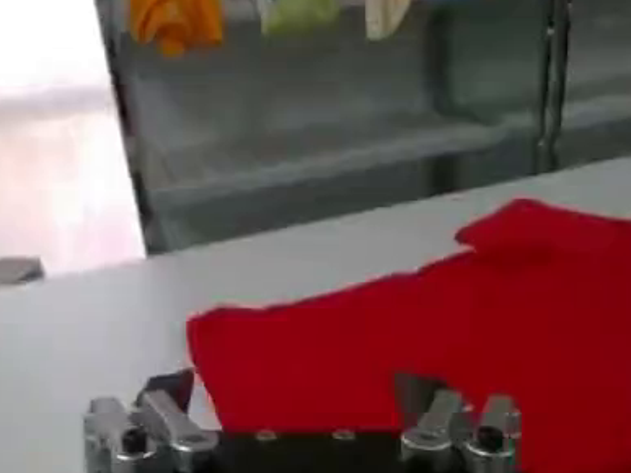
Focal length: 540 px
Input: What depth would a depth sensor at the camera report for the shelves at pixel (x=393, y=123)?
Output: roughly 153 centimetres
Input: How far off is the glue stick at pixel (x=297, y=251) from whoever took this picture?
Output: not found
